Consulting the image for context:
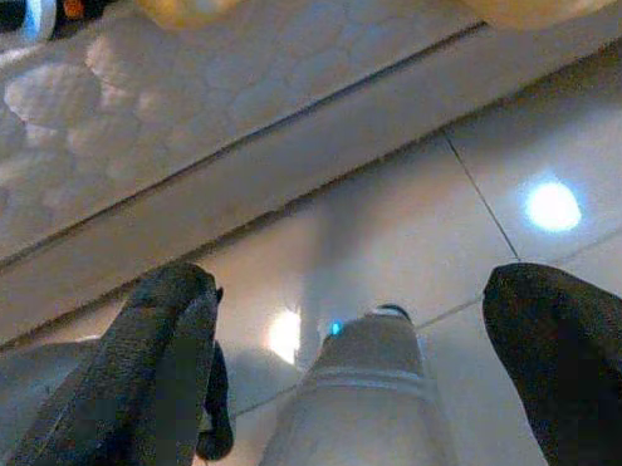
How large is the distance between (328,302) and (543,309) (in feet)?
2.115

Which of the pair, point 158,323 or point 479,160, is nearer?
point 158,323

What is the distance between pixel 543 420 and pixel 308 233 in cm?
65.7

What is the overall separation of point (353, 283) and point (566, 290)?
0.643 meters

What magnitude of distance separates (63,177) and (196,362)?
0.434 m

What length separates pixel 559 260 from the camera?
0.687m

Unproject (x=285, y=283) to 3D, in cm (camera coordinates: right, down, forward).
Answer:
(-3.6, 7.2, 73.1)

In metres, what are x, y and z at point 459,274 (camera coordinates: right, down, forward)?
(0.203, 0.057, 0.701)

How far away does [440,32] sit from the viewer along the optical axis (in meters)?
0.502

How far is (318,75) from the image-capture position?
0.487 m

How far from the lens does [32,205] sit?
48.0 cm

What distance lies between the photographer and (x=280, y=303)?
2.388 ft

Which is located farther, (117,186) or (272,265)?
(272,265)

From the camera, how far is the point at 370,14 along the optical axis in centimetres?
43.7

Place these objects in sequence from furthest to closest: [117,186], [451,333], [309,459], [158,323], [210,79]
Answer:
1. [451,333]
2. [117,186]
3. [210,79]
4. [309,459]
5. [158,323]

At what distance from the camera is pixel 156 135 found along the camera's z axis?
46.5cm

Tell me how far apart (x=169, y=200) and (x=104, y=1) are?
323mm

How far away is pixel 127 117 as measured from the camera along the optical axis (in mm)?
429

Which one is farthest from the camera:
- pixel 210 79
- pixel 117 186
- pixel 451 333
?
pixel 451 333

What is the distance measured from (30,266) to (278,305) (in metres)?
0.315

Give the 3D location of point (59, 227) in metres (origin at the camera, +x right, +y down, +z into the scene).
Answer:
(-0.259, -0.005, 0.531)

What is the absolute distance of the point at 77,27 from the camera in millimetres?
261

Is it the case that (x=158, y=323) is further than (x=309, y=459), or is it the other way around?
(x=309, y=459)
